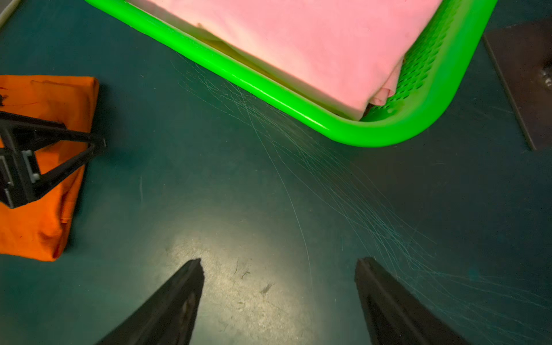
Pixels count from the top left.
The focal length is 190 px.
Operator: In which lateral direction, left or right, does the pink cloth @ (334, 47) sit relative to the gripper?
Robot: right
Operator: In the direction the gripper is pointing, how far off is the orange cloth @ (54, 98)? In inches, please. Roughly is fine.
Robot: 7 inches
Operator: Camera view: the orange cloth @ (54, 98) left or right of the gripper?
Robot: left
Operator: how far is the pink cloth @ (334, 47) off the gripper line vertically in the hand cam
In inches, please. Roughly is fine.
Robot: up: 4 inches
